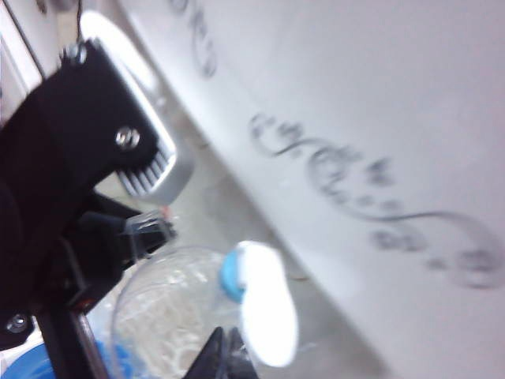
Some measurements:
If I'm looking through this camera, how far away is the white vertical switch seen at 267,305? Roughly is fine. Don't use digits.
five inches
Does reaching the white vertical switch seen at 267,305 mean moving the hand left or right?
right
